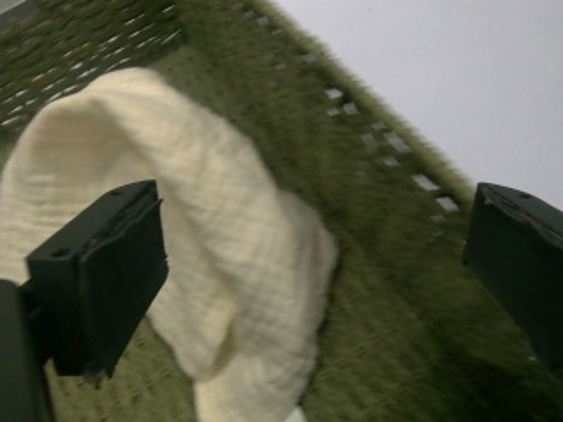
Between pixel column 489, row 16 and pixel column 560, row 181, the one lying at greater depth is pixel column 489, row 16.
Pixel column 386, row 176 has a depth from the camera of 15.0 cm.
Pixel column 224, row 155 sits 17.9 cm from the camera.
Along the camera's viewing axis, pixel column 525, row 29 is 29.0 cm out.
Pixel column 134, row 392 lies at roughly 21.3 cm from the camera.
